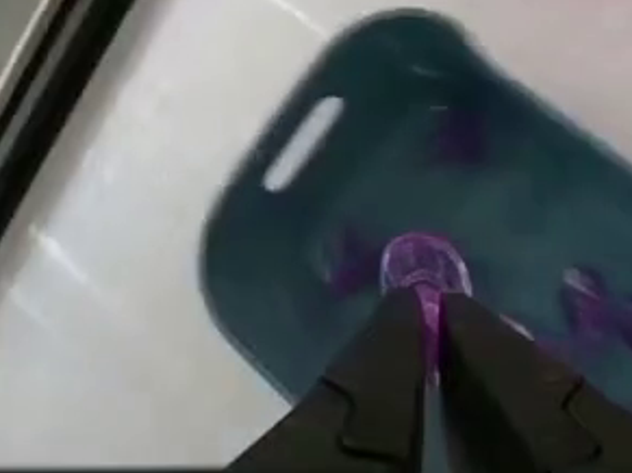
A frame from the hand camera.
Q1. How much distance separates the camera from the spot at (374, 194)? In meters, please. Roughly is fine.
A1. 0.23 meters.

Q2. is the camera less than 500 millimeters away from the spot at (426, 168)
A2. Yes.

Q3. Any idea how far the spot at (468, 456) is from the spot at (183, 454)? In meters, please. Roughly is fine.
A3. 0.21 meters.

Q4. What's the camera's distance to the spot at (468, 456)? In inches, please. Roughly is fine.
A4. 3 inches.

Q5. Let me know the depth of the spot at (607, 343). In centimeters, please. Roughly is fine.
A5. 21 centimeters.

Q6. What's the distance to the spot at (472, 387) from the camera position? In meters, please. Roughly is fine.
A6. 0.08 meters.

